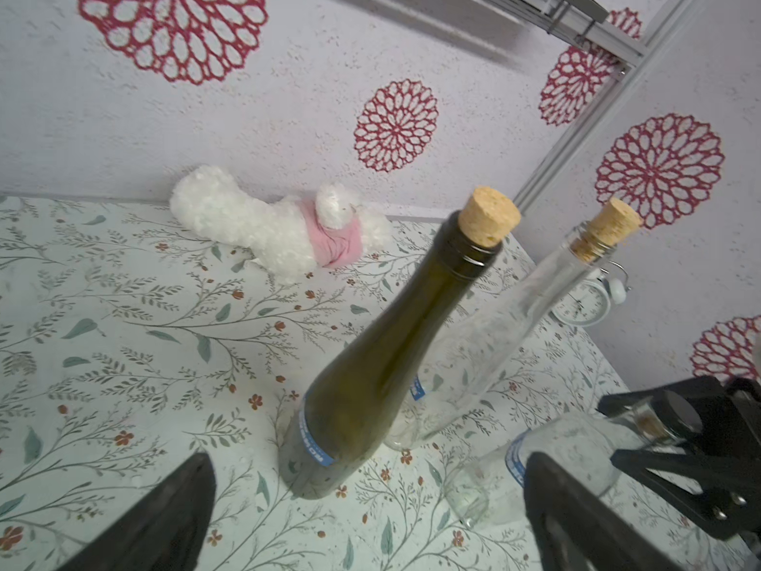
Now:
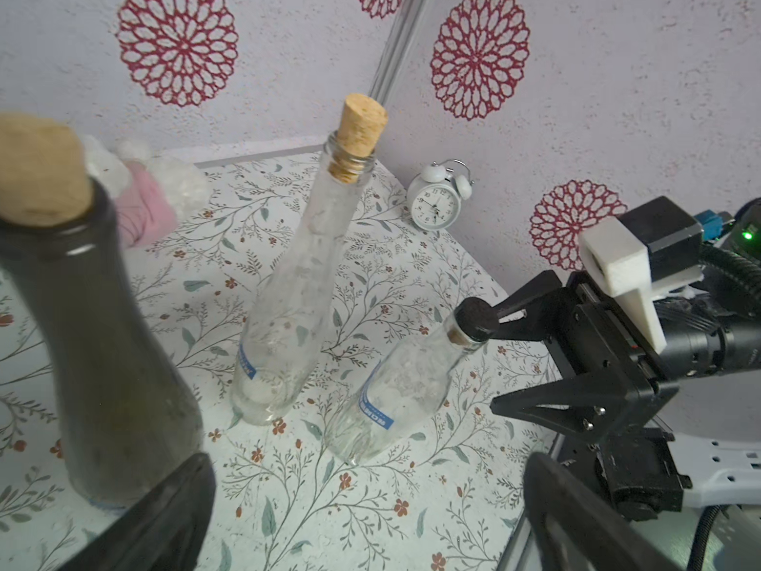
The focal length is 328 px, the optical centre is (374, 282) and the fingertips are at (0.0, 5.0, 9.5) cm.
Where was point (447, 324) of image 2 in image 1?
[640, 410]
